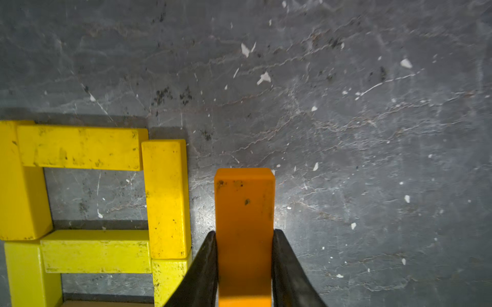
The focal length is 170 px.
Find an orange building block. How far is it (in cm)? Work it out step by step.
Pixel: (244, 209)
Edge pixels: (216, 237), (273, 237)
Apparent size = 273 - 216 = 57 px
Actual size: about 2.7 cm
Distance = focal length * actual size / apparent size = 170 * 2.7 / 57 = 8.1 cm
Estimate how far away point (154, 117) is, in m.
0.138
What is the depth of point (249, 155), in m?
0.142
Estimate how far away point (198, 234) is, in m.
0.153
